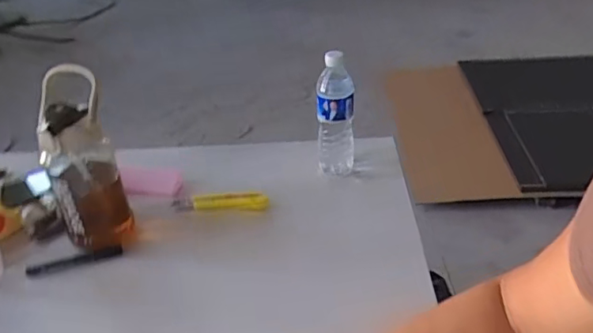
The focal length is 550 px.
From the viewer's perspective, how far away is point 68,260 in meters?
0.887

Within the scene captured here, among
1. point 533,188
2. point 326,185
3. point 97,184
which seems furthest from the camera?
point 533,188

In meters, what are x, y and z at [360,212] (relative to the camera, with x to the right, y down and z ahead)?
(0.115, 0.082, 0.985)

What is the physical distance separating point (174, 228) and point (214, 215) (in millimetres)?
71

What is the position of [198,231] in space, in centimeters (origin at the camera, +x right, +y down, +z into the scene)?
(-16.5, 11.0, 92.9)

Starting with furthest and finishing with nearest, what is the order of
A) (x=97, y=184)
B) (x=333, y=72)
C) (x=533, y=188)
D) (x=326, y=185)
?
1. (x=533, y=188)
2. (x=326, y=185)
3. (x=333, y=72)
4. (x=97, y=184)

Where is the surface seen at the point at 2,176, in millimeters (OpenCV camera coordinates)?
(-578, 19, 1088)

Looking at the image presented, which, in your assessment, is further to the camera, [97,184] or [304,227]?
[304,227]

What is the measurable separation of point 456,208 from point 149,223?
4.811 ft

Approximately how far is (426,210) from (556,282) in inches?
68.64

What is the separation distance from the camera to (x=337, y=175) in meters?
1.043

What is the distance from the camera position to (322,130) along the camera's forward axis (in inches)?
38.81

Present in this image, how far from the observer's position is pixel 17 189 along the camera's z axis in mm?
1103

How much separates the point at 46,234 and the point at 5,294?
5.67 inches

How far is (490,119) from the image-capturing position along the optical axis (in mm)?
2675

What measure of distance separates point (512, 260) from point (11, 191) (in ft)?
5.575

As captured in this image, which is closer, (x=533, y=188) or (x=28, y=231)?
(x=28, y=231)

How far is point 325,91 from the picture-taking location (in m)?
0.969

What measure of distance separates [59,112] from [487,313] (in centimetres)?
62.5

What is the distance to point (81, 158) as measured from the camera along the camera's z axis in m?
0.816

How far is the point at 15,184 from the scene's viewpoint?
42.81 inches

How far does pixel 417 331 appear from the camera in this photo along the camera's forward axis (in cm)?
41.8
